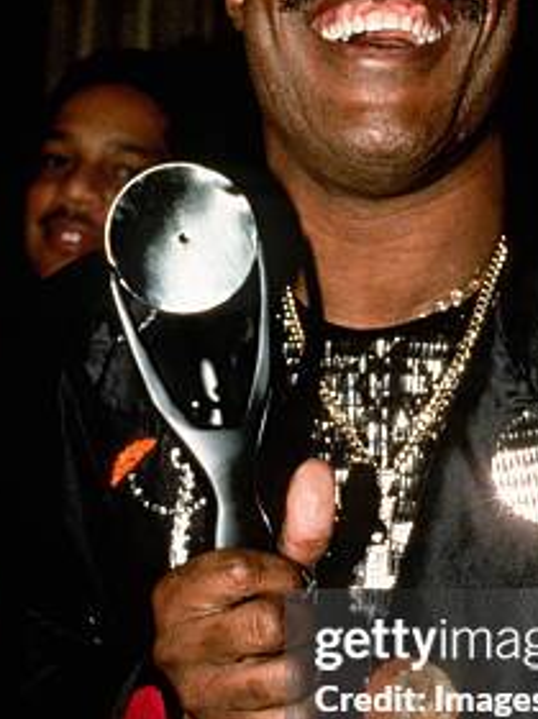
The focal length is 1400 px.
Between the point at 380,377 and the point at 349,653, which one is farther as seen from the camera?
the point at 380,377

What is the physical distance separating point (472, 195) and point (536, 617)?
0.45m

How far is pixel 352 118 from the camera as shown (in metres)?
1.35

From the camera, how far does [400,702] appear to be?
1.19 metres

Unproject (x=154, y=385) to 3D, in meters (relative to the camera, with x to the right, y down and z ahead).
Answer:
(-0.08, 0.02, 1.03)

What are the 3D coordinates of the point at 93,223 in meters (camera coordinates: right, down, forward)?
(-0.32, -0.25, 2.60)

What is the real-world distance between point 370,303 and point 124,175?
4.25 ft

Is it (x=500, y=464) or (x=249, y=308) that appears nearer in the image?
(x=249, y=308)

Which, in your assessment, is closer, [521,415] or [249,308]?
[249,308]

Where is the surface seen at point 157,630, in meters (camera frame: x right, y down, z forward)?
(-0.08, 0.20, 1.04)

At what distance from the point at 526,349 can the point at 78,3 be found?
265 cm

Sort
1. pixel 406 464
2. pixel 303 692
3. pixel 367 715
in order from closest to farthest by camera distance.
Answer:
pixel 303 692 < pixel 367 715 < pixel 406 464

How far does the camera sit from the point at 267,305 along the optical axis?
1047 millimetres

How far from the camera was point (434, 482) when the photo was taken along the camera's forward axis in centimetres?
133

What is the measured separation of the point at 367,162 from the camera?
1.37 meters

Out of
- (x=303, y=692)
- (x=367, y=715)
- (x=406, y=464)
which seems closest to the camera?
(x=303, y=692)

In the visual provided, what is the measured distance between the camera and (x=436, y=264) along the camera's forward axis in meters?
1.45

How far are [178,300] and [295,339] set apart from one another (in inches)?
15.8

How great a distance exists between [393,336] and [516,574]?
0.93 ft

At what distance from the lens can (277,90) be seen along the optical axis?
1402 millimetres

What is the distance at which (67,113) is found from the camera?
2.72 meters

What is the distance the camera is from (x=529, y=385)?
4.47 ft

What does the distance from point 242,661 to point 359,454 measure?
1.47 feet
